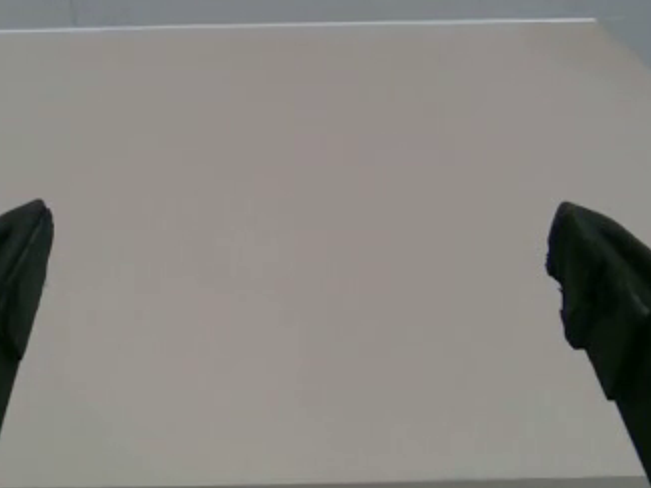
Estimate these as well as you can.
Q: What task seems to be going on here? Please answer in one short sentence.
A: No clear task can be seen, as the open gripper is just facing a bare surface.
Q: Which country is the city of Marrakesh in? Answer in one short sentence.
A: Marrakesh is in Morocco.
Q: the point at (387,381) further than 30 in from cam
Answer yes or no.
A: No
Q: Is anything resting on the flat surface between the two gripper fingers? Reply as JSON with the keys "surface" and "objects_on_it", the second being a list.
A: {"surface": "flat surface between the gripper fingers", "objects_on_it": []}
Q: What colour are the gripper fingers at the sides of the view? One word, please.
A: Black
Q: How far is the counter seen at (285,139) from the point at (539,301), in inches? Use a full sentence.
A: Measured point to point, the counter seen at (285,139) and the point at (539,301) are 9.4 in apart.
